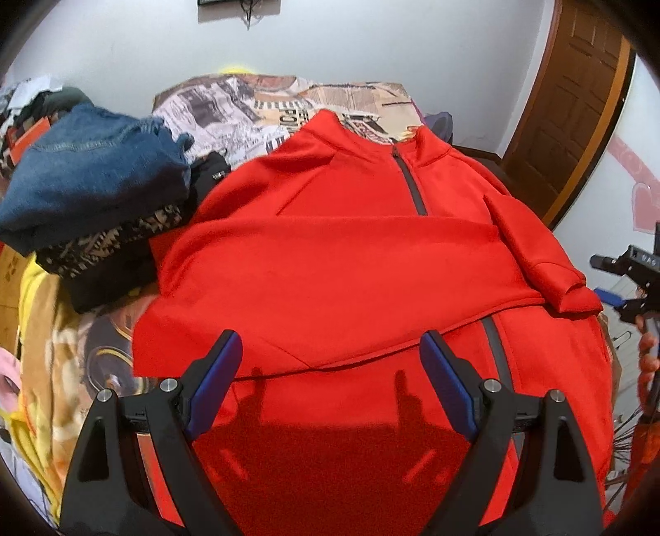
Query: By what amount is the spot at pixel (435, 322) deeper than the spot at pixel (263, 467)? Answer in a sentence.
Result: My estimate is 49 millimetres.
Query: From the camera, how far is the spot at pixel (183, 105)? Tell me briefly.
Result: Estimated at 401 millimetres.
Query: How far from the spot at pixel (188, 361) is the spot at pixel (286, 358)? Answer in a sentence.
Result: They're about 72 millimetres apart.
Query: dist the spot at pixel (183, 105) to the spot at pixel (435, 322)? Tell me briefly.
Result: Close to 601 millimetres.
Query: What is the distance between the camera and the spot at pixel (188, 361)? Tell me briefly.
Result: About 150 millimetres.
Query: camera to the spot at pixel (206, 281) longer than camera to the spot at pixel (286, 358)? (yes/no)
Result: Yes
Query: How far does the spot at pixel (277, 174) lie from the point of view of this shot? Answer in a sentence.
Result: The depth is 275 millimetres.
